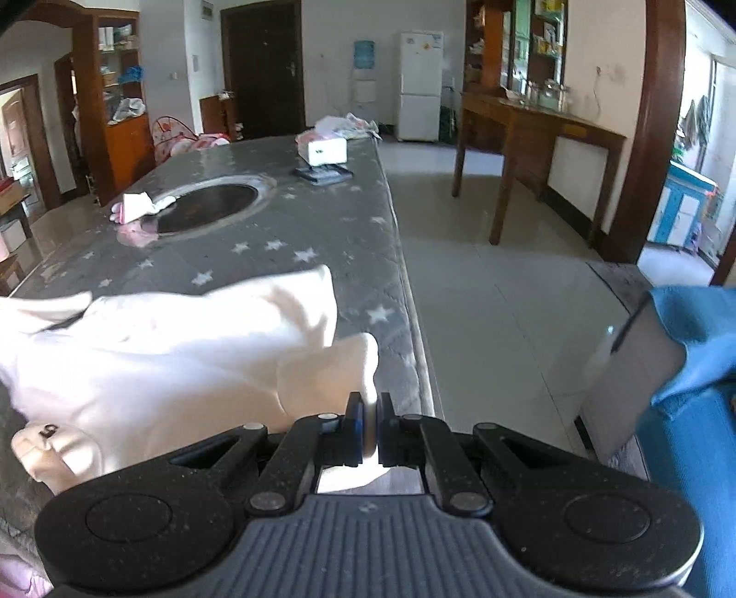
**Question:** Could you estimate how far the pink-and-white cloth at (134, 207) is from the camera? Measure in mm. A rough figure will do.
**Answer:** Maybe 515 mm.

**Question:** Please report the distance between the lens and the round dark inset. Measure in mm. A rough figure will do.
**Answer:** Somewhere near 533 mm.

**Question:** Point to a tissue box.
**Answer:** (327, 150)

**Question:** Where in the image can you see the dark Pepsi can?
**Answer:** The camera can't see the dark Pepsi can from here.

